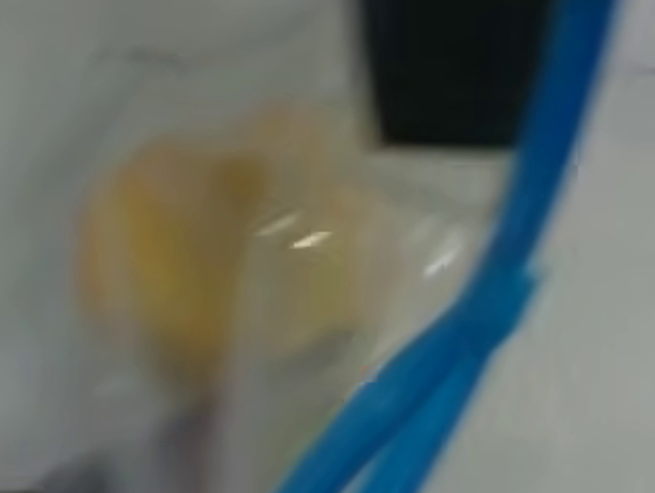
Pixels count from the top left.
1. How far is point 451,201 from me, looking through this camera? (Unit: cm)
39.3
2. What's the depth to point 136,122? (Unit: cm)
47.1
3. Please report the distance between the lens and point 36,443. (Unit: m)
0.437
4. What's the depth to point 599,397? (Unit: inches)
13.8
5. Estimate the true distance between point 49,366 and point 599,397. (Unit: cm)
19.8
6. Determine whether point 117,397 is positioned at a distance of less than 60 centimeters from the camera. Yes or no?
Yes
